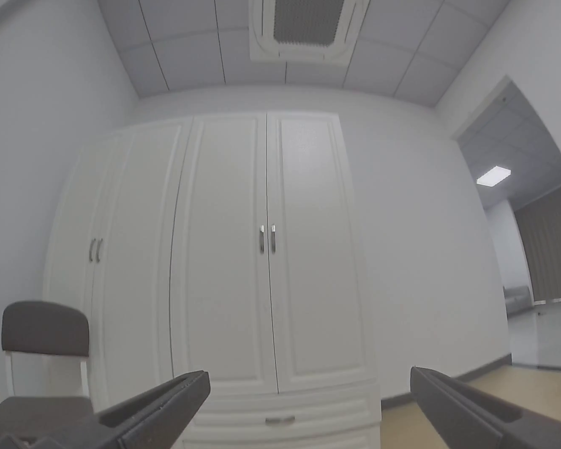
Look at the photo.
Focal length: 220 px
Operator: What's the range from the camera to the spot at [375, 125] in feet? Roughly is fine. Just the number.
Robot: 6
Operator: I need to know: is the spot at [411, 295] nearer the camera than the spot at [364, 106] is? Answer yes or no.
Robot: yes
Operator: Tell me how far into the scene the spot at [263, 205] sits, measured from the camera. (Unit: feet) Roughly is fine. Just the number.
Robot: 3
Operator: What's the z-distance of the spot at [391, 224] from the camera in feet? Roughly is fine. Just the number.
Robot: 5
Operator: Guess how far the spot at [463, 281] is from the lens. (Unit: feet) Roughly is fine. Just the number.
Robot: 5
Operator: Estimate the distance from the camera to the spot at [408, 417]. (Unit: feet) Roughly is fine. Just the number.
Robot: 3
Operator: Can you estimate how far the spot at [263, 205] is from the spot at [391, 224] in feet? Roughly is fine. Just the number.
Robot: 4
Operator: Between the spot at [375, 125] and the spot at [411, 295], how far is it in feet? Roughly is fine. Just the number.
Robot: 5
